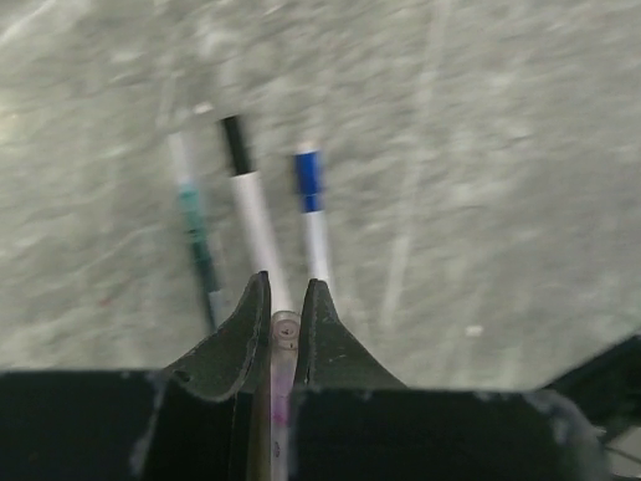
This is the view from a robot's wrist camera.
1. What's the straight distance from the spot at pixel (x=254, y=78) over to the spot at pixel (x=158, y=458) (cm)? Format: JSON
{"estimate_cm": 24.7}
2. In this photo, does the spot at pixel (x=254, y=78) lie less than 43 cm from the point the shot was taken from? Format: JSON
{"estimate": true}
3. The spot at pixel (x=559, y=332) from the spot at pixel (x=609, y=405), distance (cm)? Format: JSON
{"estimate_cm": 9.7}
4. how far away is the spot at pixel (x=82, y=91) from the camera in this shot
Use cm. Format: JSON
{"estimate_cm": 22.2}
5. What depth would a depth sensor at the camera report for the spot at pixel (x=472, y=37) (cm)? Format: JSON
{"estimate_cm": 32.7}
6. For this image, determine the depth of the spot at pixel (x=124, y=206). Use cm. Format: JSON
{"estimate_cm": 23.6}
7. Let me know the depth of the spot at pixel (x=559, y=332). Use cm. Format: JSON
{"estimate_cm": 40.3}
